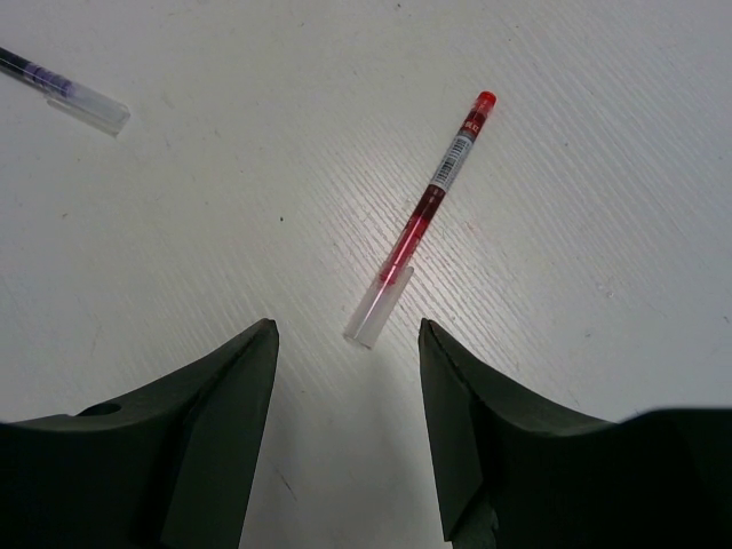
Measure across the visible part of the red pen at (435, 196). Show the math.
Physical span ≈ 14.1 cm
Opposite edges: (357, 340), (492, 94)
Apparent span = √((492 - 357)² + (340 - 94)²) = 281 px
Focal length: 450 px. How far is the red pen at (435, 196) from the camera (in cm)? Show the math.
Depth = focal length · physical span / apparent span = 450 · 14.1 / 281 = 22.6 cm
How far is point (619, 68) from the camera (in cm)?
23.5
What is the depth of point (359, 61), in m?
0.236
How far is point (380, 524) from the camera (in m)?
0.200
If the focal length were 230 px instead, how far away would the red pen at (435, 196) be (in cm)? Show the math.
Depth = focal length · physical span / apparent span = 230 · 14.1 / 281 = 11.5 cm
